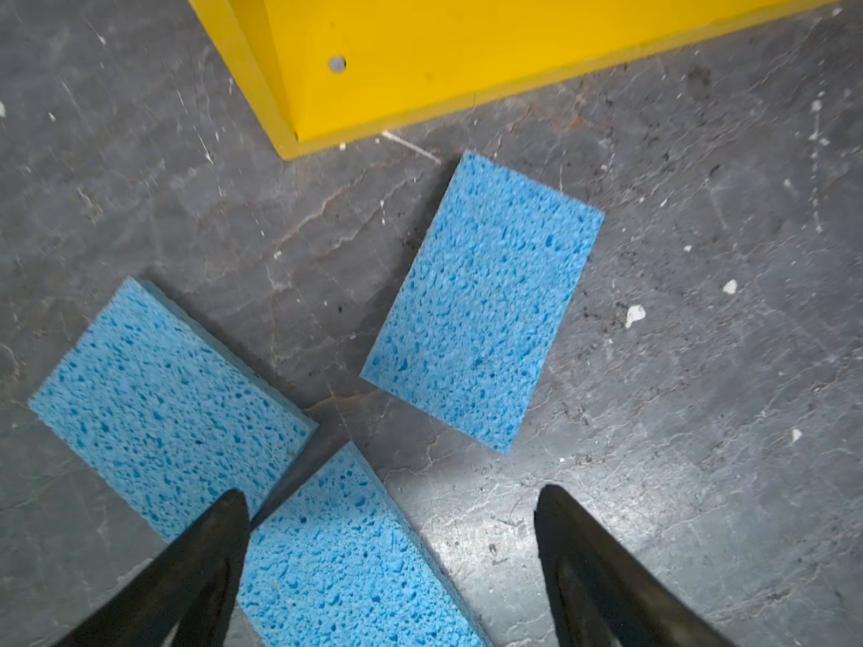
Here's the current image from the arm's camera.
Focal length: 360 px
> Fingertips: closer than 0.05 metres to the blue sponge near x=457, y=356?
[A] Yes
[B] No
B
> How far forward must the end effector still travel before its fingertips come level with the thin light-blue rectangular sponge near x=151, y=400?
[A] 0.298 metres
[B] 0.078 metres
[C] 0.190 metres
[D] 0.122 metres
B
> Is the thin light-blue rectangular sponge near x=151, y=400 on the left or right of the gripper as seen in the photo?
[A] right
[B] left
B
